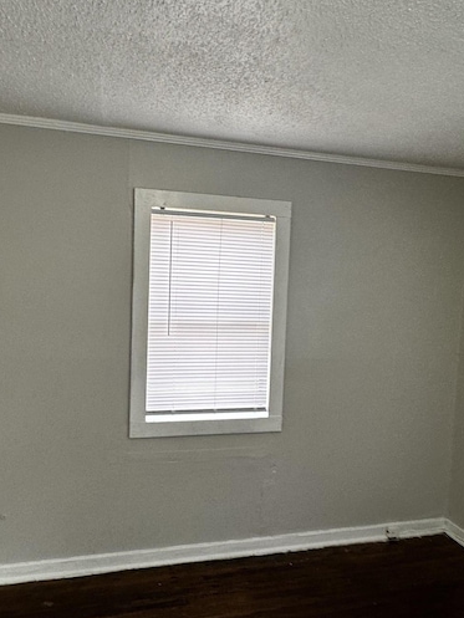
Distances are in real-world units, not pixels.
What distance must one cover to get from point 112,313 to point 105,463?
868 mm

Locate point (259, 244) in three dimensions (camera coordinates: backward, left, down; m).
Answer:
(-2.79, -0.16, -0.39)

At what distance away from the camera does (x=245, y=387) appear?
284 centimetres

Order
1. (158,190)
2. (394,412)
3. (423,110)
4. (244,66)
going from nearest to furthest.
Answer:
(244,66)
(423,110)
(158,190)
(394,412)

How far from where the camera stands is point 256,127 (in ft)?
7.99

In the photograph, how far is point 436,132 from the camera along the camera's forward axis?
246 centimetres

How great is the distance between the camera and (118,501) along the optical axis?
261 centimetres

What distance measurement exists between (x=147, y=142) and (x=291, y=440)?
2008mm

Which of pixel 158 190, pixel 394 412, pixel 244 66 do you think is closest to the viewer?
pixel 244 66

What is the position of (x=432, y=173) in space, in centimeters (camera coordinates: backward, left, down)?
(-310, -132, -89)

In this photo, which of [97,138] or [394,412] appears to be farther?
[394,412]

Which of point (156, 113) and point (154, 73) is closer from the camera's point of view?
point (154, 73)

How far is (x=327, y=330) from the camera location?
116 inches

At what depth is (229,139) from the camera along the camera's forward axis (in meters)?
2.66

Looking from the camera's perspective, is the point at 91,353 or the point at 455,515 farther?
the point at 455,515

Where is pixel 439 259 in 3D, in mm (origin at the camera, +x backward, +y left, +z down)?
(-3150, -1399, -330)

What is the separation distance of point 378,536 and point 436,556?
1.16 ft

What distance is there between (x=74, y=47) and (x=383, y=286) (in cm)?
225

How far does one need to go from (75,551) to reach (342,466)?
1.75 meters

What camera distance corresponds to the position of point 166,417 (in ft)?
8.81

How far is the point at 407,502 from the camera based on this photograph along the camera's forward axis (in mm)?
3176

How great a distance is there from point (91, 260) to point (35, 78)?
0.92 meters

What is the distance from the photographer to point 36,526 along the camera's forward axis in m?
2.47
